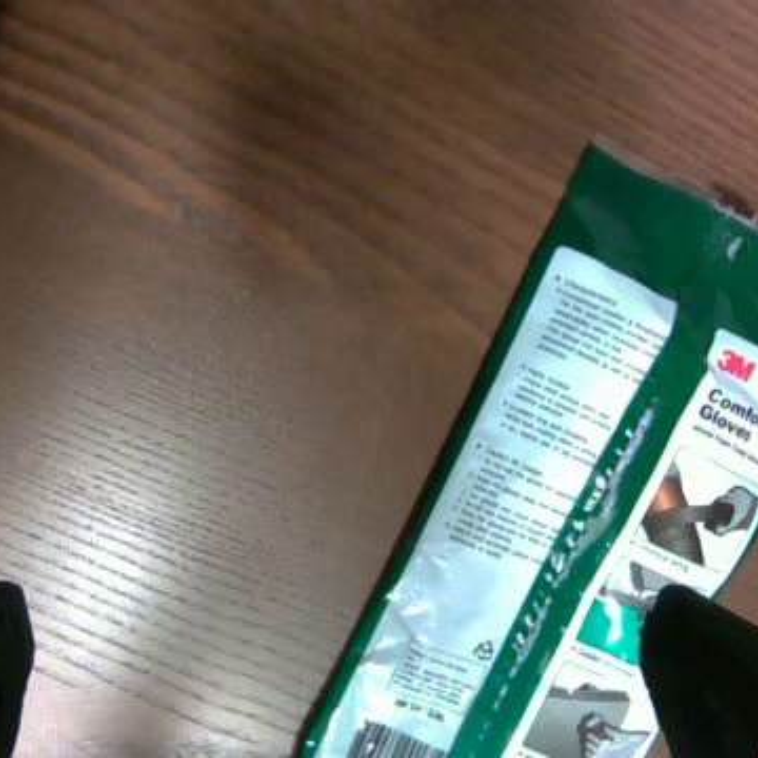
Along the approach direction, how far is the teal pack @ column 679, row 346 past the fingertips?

16.4 centimetres

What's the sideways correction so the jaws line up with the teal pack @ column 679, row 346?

13.0 centimetres to the right

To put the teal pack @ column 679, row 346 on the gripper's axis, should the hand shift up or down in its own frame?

down

